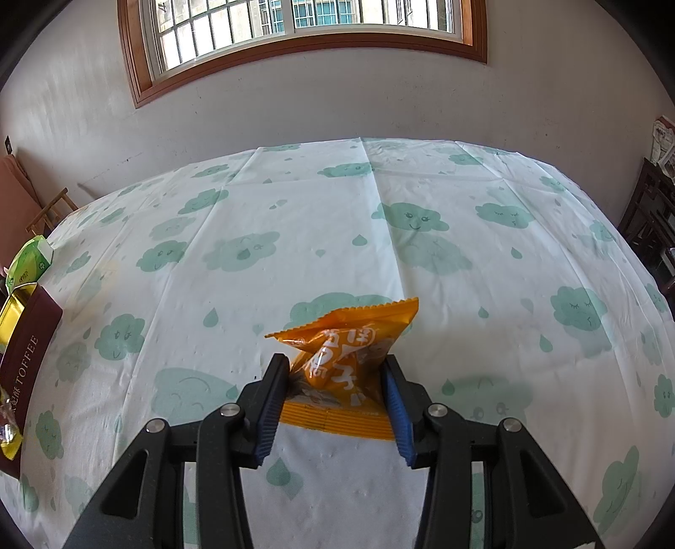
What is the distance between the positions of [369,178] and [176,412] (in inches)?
10.86

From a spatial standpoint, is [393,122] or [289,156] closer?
[289,156]

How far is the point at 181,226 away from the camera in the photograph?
24.4 centimetres

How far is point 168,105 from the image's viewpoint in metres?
0.75

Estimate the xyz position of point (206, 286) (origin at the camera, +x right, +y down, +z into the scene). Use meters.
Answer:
(-0.094, -0.003, 0.177)

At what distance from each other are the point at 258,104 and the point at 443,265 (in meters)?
1.03

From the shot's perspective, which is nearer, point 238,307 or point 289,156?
point 238,307

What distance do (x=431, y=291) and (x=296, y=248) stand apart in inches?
4.07

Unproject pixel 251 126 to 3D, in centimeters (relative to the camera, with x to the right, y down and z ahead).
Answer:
(-33.5, -67.7, 87.3)

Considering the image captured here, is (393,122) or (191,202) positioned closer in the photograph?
(191,202)

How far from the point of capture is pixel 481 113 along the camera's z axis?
0.75 meters

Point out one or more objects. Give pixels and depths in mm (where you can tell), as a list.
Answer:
- wood-framed window [295,25]
- orange packet [349,346]: 98 mm

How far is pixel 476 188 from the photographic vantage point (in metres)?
0.25

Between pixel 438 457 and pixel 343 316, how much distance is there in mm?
65

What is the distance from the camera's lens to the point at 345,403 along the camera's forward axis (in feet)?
0.32

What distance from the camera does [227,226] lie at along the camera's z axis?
0.744 ft

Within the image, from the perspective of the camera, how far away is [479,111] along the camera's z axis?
29.48 inches

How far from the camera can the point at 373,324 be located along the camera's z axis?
10.2cm
